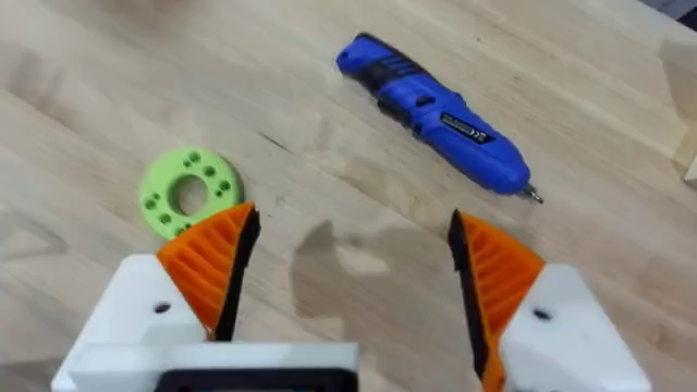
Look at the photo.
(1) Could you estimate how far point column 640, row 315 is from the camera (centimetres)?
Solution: 37.2 centimetres.
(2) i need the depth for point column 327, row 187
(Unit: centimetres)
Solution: 38.3 centimetres.
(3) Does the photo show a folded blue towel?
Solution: No.
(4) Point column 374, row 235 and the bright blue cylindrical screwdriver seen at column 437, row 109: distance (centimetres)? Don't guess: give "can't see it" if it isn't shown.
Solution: 13.0 centimetres.
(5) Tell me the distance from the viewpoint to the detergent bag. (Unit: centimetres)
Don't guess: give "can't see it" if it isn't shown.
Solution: can't see it
